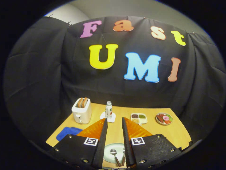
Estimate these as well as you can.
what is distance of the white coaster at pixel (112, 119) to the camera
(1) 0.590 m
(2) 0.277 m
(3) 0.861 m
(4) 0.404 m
(1)
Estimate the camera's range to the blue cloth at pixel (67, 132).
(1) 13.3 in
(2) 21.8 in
(1)
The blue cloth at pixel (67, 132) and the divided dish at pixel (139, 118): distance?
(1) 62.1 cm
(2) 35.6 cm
(1)
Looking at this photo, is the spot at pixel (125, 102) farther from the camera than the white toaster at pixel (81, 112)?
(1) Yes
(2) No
(1)
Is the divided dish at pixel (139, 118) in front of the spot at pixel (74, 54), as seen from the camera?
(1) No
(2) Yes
(2)
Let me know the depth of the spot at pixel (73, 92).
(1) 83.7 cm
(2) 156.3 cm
(1)
